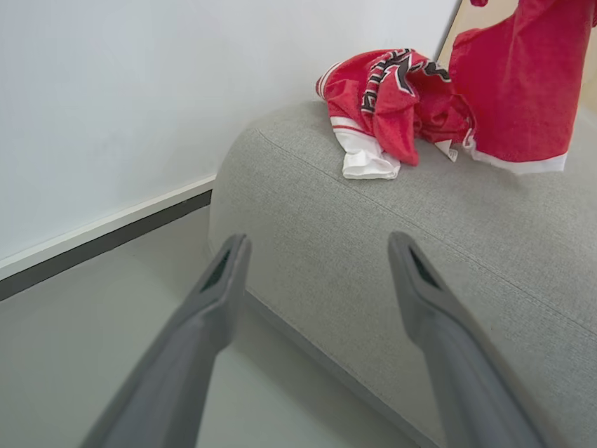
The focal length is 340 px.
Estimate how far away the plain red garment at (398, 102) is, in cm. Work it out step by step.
Actual size ≈ 12.4 cm
Edge pixels: (347, 129), (448, 76)
Size in pixels = √((448 − 347)² + (129 − 76)²) = 114 px
Distance from the camera = focal length × actual size ÷ size in pixels = 340 × 12.4 ÷ 114 = 37.0 cm
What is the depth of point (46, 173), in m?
0.471
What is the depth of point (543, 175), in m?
0.423
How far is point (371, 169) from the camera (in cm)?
36.6
